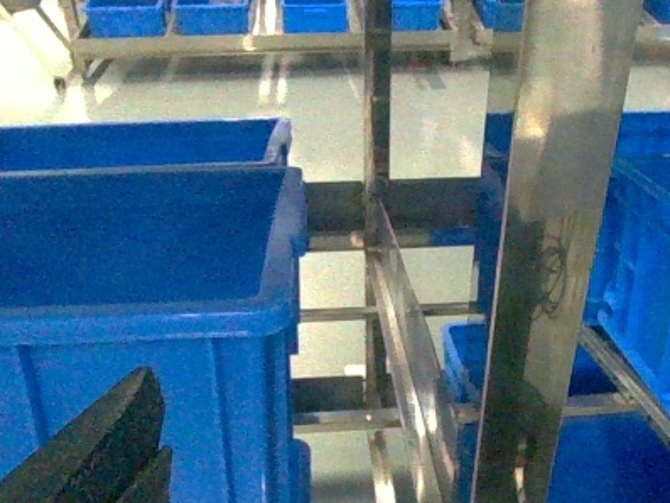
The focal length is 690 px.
Q: Depth reading at point <68, 438> in meters?
A: 0.08 metres.
Q: distance camera point <613, 71>
Measure in meters.
A: 0.21 metres.
Q: From point <68, 438>, how far is point <201, 348> in meters?
A: 0.29 metres.
Q: nearer the camera? point <275, 314> or point <286, 353>
A: Point <275, 314>.
Q: What is the direct line distance between point <286, 353> and point <10, 426> in meters?
A: 0.15 metres.
Q: Need depth of point <201, 348> from the camera. Measure in meters.
A: 0.37 metres.
Q: If I'm looking through this camera, how far away is point <10, 426> in meters?
A: 0.39 metres.
Q: So how far away from us is point <245, 466> in this picture in meters?
A: 0.41 metres.
